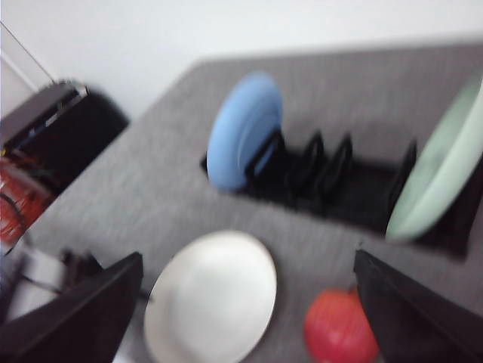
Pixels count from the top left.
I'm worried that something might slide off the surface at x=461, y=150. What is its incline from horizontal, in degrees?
60°

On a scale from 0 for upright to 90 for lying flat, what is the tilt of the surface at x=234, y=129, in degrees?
2°

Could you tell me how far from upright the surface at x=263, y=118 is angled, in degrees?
19°

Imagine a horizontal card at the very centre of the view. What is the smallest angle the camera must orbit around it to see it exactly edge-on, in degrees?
40°

